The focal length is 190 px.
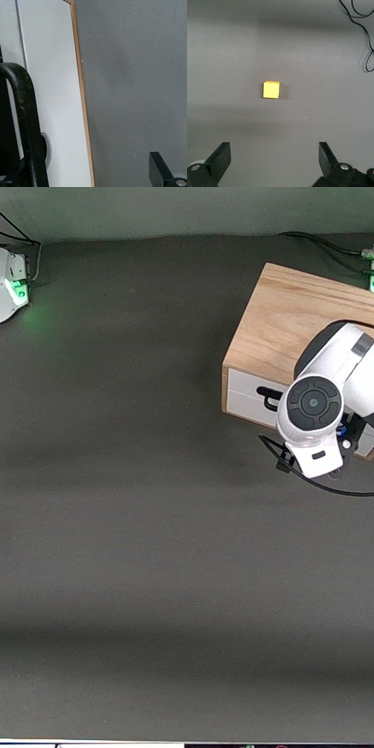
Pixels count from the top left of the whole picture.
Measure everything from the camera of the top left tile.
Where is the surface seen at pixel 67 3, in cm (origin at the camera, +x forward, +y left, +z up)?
(25.1, 3.4, 11.8)

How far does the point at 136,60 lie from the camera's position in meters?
0.251

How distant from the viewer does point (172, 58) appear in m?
0.234

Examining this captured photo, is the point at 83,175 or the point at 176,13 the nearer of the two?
the point at 176,13

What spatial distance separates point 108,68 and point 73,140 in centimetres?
10.9

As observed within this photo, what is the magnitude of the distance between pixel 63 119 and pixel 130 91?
99 millimetres

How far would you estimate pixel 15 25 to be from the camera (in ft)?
0.530

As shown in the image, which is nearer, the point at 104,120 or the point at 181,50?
the point at 181,50

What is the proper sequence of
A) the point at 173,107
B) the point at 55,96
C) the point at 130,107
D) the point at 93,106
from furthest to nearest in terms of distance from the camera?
1. the point at 93,106
2. the point at 130,107
3. the point at 173,107
4. the point at 55,96

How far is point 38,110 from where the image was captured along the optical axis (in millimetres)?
183

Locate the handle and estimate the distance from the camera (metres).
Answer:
(20, 120), 0.123 metres

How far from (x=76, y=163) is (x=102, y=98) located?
0.095m

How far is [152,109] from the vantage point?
0.835 ft

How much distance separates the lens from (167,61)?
23.7 cm

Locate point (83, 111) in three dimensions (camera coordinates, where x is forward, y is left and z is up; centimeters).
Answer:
(28.1, 1.4, -2.6)

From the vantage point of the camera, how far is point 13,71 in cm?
12.2

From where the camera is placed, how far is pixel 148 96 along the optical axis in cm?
25.4

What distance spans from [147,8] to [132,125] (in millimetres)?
157
